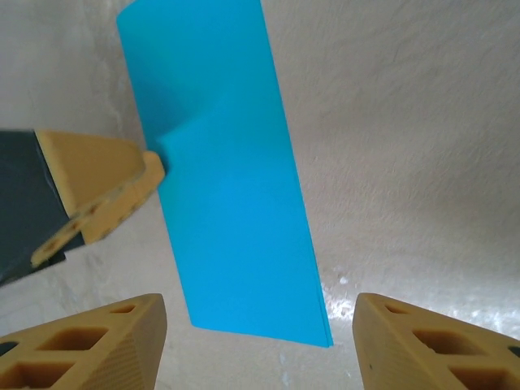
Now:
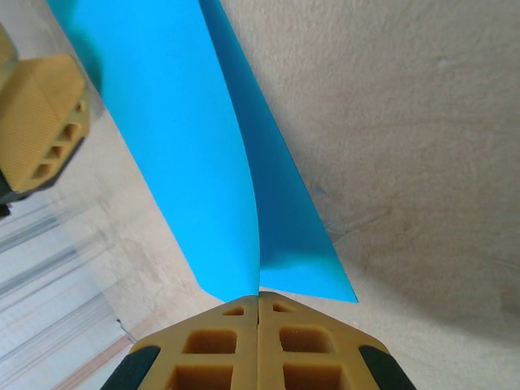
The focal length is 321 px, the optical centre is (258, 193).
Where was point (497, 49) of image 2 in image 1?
[451, 232]
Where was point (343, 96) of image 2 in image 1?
[373, 231]
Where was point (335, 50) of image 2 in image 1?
[373, 209]
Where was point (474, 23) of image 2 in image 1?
[442, 219]
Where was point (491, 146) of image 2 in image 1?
[446, 271]
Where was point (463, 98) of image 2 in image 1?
[435, 247]
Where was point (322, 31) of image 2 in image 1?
[368, 198]
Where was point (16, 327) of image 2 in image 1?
out of view
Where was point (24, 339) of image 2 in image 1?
out of view
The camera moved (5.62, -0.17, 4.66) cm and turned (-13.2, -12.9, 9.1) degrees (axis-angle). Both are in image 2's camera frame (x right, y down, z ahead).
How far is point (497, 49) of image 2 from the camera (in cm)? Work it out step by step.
Same point in image 1: (451, 232)
Lens distortion: small
With the camera's turn undone = (451, 232) rotated by (13.2, 12.9, -9.1) degrees = (568, 114)
Parallax in x = 568 - 497 = 71 px
Pixels from centre = 568 - 258 = 310 px
Depth = (focal length * move right - pixels from centre * move ahead) / parallax = (321 * 5.62 - 310 * 4.66) / 71 = (1804.02 - 1444.6) / 71 = 359.42 / 71 = 5.1 cm
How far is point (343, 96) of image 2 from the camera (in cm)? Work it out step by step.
Same point in image 1: (373, 231)
Lens distortion: small
With the camera's turn undone = (373, 231) rotated by (13.2, 12.9, -9.1) degrees = (464, 129)
Parallax in x = 464 - 343 = 121 px
Pixels from centre = 464 - 258 = 206 px
Depth = (focal length * move right - pixels from centre * move ahead) / parallax = (321 * 5.62 - 206 * 4.66) / 121 = (1804.02 - 959.96) / 121 = 844.06 / 121 = 7.0 cm
